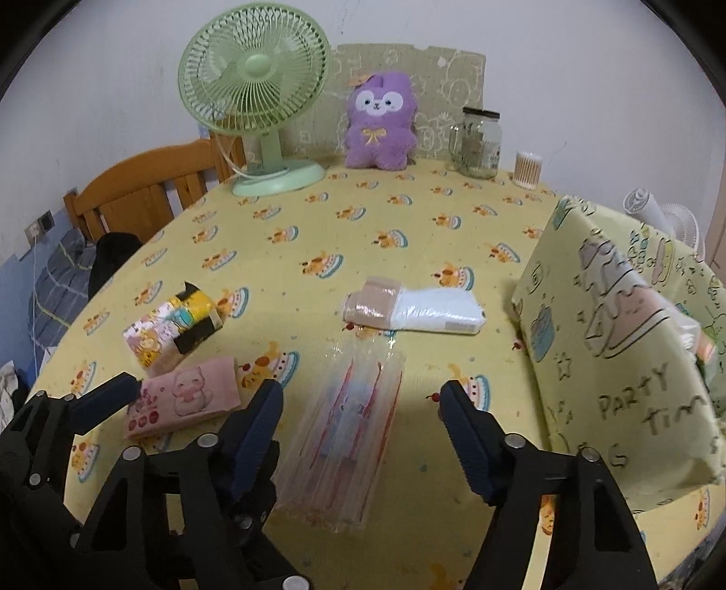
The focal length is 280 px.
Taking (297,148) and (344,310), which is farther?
(297,148)

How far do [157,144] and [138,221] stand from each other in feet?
0.93

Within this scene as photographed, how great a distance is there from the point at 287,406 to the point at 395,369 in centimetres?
6.7

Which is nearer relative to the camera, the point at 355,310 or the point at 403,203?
the point at 355,310

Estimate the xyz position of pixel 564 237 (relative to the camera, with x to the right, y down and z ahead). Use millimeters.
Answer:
(107, -33, 120)

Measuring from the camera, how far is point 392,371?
16.2cm

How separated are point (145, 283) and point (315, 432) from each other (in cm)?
26.3

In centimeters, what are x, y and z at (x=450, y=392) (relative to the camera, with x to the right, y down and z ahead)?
(3.4, 3.7, 9.9)

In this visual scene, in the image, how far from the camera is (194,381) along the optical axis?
0.14 meters

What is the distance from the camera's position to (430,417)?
0.14 meters

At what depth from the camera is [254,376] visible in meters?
0.16

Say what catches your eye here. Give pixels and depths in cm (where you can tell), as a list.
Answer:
- clear plastic pack (345,436)
- cartoon-print tissue pack (175,332): 15.9 cm

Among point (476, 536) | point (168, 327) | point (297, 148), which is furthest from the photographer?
point (297, 148)

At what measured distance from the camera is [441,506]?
9.9 centimetres

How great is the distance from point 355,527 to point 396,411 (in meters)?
0.07

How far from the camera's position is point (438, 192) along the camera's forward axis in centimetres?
39.9

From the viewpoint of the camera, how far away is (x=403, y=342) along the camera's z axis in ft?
0.59

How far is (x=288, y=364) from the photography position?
0.17m
